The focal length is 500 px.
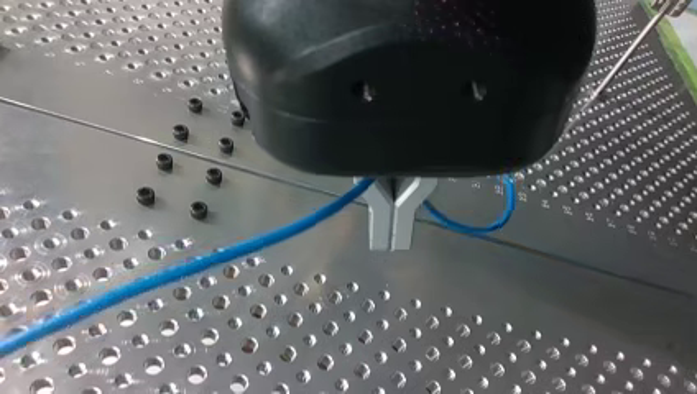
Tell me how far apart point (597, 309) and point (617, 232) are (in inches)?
3.64

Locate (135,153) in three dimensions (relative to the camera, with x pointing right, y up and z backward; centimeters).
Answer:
(-13.5, 3.7, -31.1)

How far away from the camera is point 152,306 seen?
0.824 ft

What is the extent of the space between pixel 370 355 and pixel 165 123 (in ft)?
0.665

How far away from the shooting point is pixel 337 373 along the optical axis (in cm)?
25.7

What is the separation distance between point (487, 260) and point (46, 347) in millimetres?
259

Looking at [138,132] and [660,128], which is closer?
[138,132]

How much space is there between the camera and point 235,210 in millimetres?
305

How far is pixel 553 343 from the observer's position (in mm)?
312

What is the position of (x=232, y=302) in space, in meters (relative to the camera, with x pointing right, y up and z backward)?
(-0.064, -0.048, -0.265)

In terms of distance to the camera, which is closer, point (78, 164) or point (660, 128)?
point (78, 164)

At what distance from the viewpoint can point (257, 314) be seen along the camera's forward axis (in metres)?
0.268

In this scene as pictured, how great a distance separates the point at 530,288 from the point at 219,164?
222mm

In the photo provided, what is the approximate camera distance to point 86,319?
0.238 m

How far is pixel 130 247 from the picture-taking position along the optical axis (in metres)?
0.269

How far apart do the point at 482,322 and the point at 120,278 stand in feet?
0.678

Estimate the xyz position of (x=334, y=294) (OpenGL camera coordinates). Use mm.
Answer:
(-11, -48, -289)

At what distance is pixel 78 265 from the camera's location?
0.832ft

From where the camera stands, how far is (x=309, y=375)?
0.829ft

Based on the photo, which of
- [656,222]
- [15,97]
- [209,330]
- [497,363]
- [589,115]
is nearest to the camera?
[209,330]

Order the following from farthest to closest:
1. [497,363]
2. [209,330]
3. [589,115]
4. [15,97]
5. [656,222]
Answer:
[589,115], [656,222], [15,97], [497,363], [209,330]

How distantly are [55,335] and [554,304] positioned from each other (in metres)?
0.290

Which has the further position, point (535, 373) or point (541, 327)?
point (541, 327)
